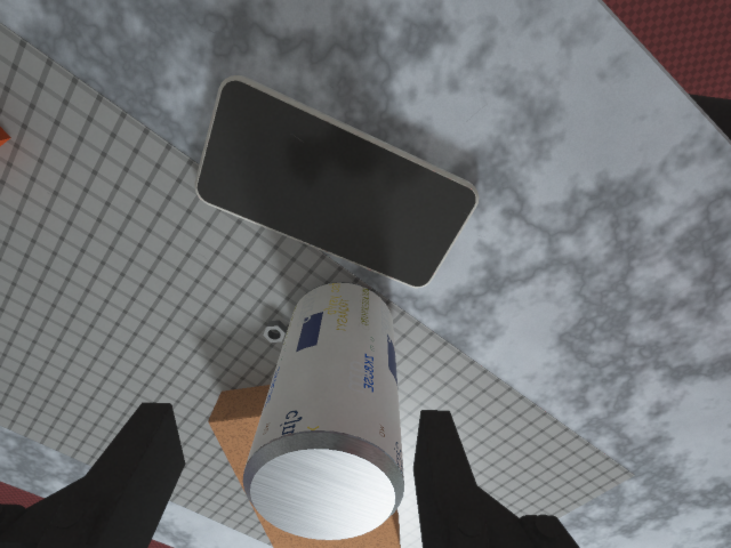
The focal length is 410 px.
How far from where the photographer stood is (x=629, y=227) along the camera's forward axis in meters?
0.24

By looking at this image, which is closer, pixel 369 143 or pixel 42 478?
pixel 369 143

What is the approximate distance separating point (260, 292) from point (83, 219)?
110 mm

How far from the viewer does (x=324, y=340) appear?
0.20 m

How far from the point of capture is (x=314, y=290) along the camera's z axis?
25.4 centimetres

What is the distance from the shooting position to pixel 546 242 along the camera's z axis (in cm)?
24.5

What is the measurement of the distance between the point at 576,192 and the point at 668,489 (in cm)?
29.1

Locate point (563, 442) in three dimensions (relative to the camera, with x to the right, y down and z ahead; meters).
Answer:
(0.155, 0.131, 0.324)

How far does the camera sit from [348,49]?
0.653 ft

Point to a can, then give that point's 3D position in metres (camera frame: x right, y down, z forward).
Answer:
[330,420], at (-0.013, 0.056, 0.159)

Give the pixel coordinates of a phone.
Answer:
(329, 184)

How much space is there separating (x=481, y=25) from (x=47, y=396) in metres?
0.38

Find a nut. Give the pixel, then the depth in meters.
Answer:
(274, 336), 0.276 meters

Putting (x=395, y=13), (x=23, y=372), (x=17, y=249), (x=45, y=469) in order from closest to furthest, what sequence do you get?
1. (x=395, y=13)
2. (x=17, y=249)
3. (x=23, y=372)
4. (x=45, y=469)

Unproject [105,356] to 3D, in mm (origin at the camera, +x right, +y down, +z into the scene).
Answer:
(-182, 58, 291)

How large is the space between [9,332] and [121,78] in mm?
198

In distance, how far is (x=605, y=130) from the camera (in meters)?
0.21

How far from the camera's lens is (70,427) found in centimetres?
32.6

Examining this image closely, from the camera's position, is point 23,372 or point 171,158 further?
point 23,372

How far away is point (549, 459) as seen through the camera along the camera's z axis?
0.33 m
